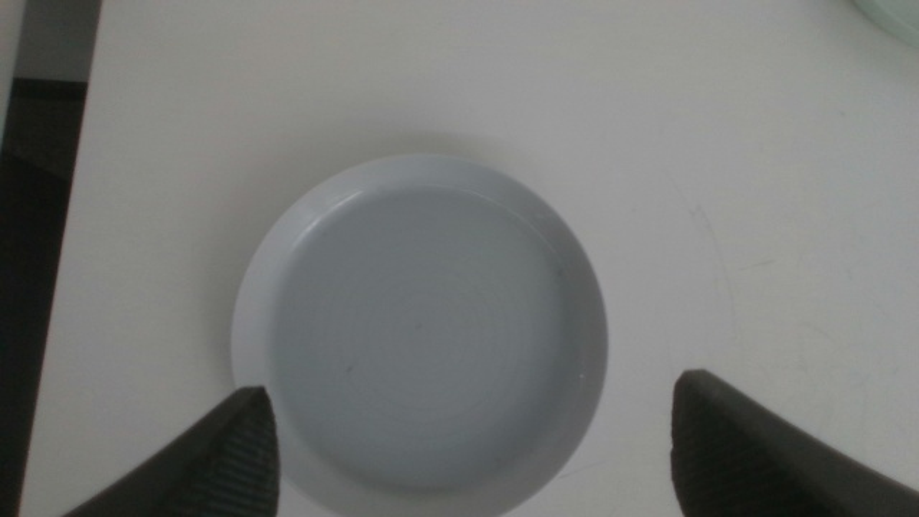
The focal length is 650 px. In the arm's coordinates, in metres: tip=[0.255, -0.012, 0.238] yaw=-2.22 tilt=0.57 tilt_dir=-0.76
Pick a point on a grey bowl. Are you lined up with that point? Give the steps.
Grey bowl: at (421, 333)
Where the gripper would land: (442, 408)
Gap right in the image ≈ -0.011 m
Gap up in the image ≈ 0.037 m
Image right, in the arm's axes = (cos(yaw), sin(yaw)) = (cos(-2.22), sin(-2.22)) = (-0.605, -0.797)
Image up, in the arm's axes = (-sin(yaw), cos(yaw)) = (0.797, -0.605)
Move = gap right × image right + gap up × image up = -0.011 × (-0.605, -0.797) + 0.037 × (0.797, -0.605) = (0.036, -0.014) m
Goal = tip + move = (0.255, -0.012) + (0.036, -0.014) = (0.291, -0.026) m
Length of the move = √(0.036² + (-0.014)²) = 0.039 m
Lined up (within 0.02 m)? 0.039 ≥ 0.02, so no
